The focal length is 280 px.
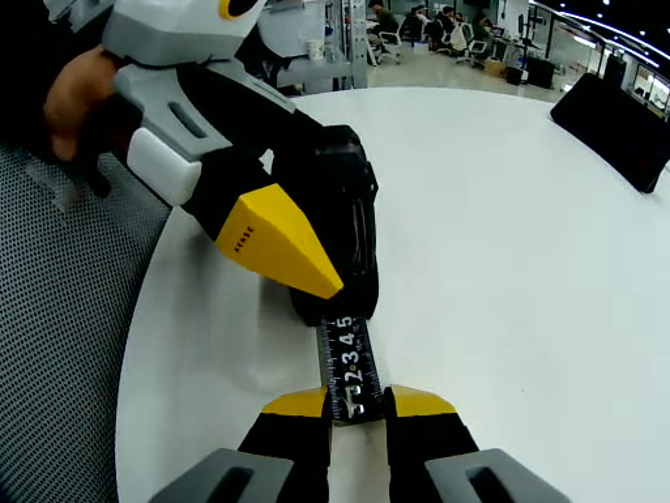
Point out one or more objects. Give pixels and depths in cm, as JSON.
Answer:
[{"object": "black case", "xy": [346, 199], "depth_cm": 10.8}, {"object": "blade", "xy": [346, 361], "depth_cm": 12.3}, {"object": "table", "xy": [549, 265], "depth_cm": 15.2}]

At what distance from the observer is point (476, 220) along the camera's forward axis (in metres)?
0.187

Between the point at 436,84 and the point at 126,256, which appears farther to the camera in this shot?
the point at 436,84

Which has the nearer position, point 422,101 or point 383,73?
point 422,101

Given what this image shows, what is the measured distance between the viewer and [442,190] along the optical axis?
0.699 ft

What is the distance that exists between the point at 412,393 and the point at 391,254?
98 mm

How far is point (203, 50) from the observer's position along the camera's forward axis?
0.339 ft

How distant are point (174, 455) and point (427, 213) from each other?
228 mm

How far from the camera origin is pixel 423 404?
3.22 inches

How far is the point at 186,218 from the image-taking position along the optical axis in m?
0.228

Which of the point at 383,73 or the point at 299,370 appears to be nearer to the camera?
the point at 299,370

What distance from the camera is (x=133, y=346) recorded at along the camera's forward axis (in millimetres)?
146

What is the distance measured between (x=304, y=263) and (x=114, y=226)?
0.702ft

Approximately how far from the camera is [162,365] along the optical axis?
0.448ft

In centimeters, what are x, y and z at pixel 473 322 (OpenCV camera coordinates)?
(7.6, 3.9, 13.6)

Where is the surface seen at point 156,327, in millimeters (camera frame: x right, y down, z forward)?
(-122, 50, 155)

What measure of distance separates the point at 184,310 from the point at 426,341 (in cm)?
15.0

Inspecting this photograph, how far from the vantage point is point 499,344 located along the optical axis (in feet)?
0.409
